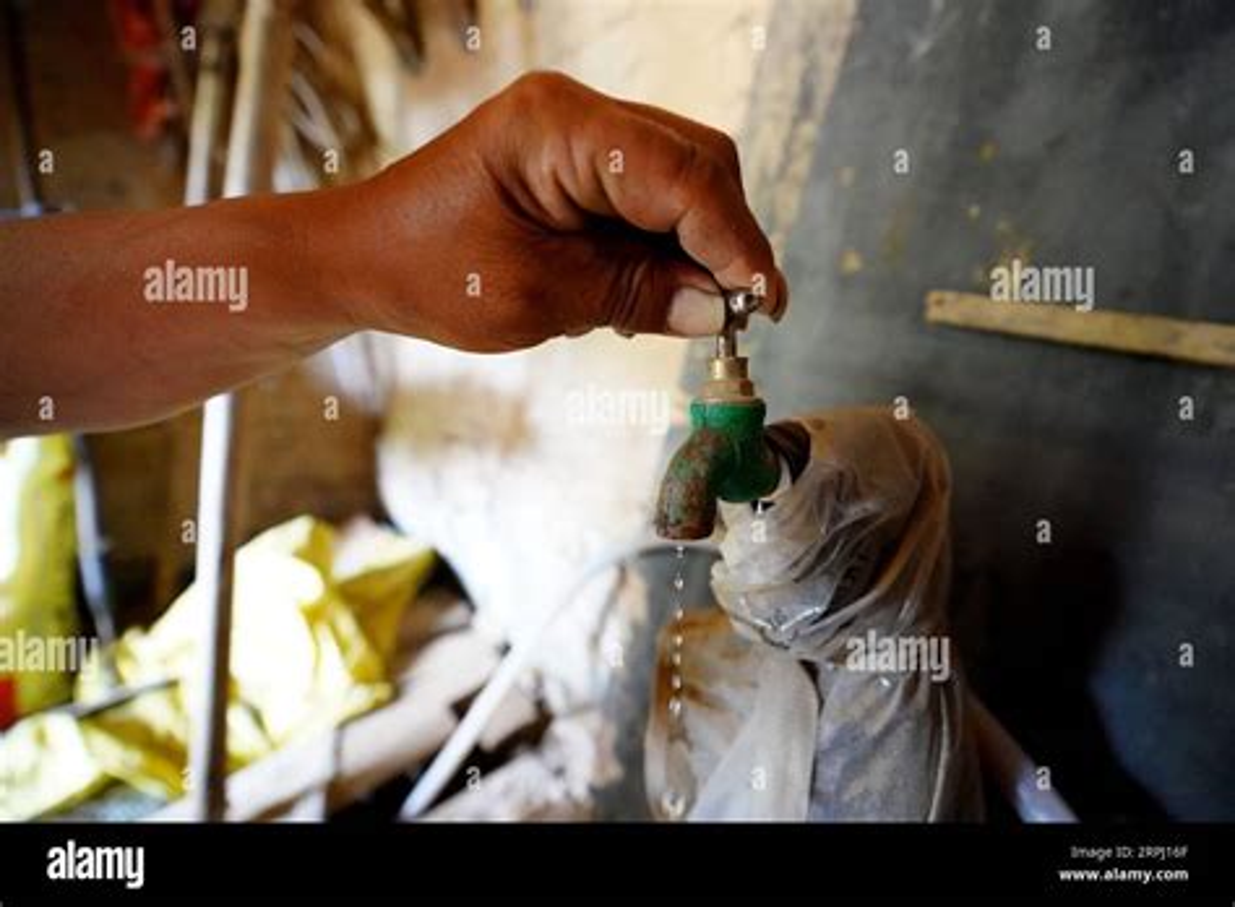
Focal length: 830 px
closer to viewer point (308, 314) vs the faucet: faucet
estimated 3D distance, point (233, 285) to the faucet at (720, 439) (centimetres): 22
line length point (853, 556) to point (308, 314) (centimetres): 26
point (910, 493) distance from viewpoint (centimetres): 37
